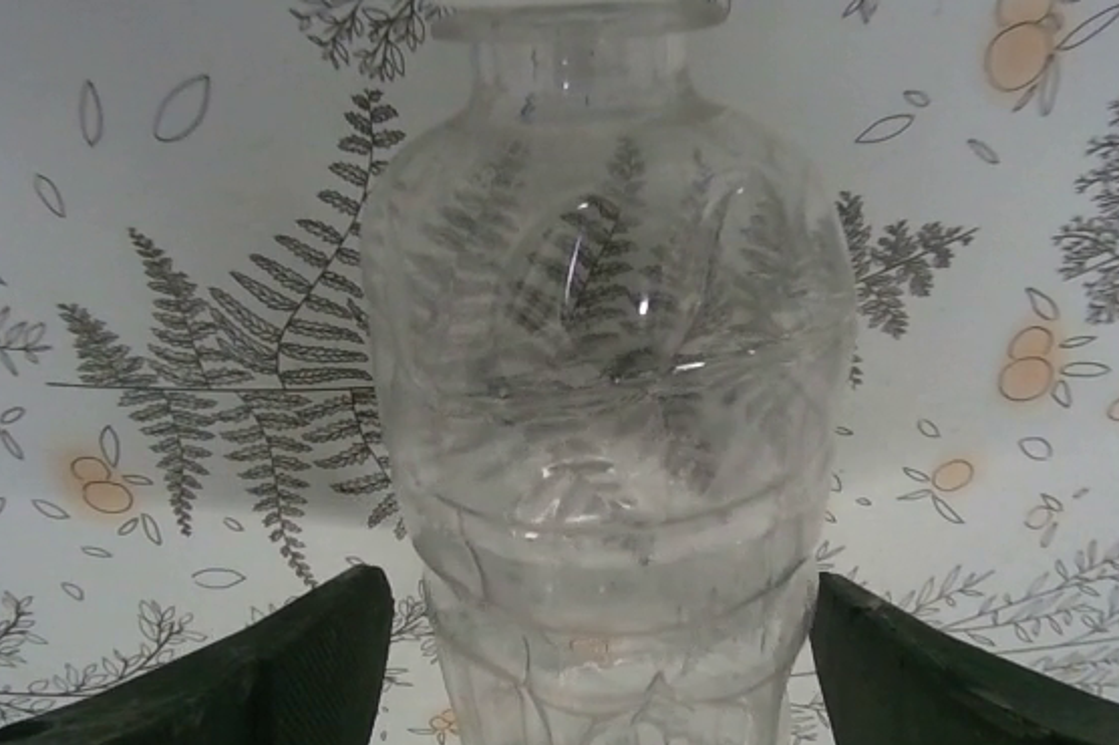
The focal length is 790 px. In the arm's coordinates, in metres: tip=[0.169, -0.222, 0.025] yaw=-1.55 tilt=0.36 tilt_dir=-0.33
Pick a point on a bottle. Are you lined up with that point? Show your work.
Bottle: at (608, 276)
Going straight down, the gripper lands at: (585, 524)
Gap right in the image ≈ 0.005 m
Gap up in the image ≈ 0.054 m
Image right, in the arm's axes = (cos(yaw), sin(yaw)) = (cos(-1.55), sin(-1.55)) = (0.021, -1.000)
Image up, in the arm's axes = (-sin(yaw), cos(yaw)) = (1.000, 0.021)
Move = gap right × image right + gap up × image up = 0.005 × (0.021, -1.000) + 0.054 × (1.000, 0.021) = (0.054, -0.004) m
New position = tip + move = (0.169, -0.222) + (0.054, -0.004) = (0.223, -0.226) m
Length of the move = √(0.054² + (-0.004)²) = 0.054 m
Lined up (within 0.02 m)? 0.054 ≥ 0.02, so no
